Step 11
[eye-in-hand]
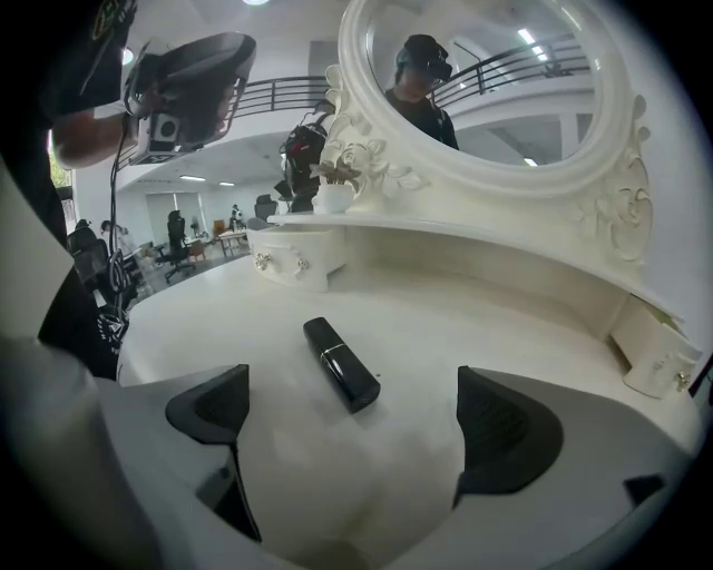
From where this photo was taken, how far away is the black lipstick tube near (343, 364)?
10.9 cm
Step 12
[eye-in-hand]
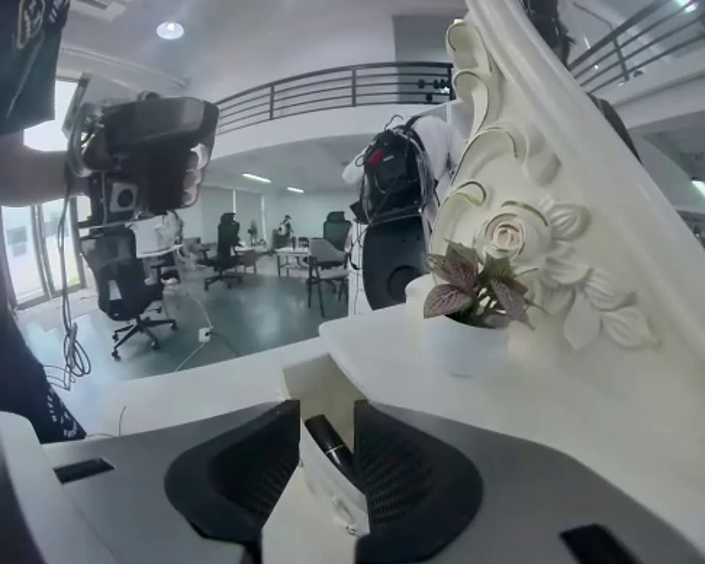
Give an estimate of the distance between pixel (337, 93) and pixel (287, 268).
305.9 cm
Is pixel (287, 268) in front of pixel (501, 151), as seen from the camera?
no
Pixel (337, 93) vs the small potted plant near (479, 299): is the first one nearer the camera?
no
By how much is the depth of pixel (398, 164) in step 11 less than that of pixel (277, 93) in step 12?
269.4 cm
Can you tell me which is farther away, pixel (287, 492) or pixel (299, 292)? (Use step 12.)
pixel (299, 292)
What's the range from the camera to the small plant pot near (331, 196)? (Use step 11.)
25.4 cm
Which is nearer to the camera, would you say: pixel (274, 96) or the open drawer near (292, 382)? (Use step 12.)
the open drawer near (292, 382)
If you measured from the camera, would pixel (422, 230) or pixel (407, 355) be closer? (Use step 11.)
pixel (407, 355)
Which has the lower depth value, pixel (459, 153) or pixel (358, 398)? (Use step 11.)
pixel (358, 398)
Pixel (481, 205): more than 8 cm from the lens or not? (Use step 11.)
yes
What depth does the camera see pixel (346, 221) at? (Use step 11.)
21.0 cm
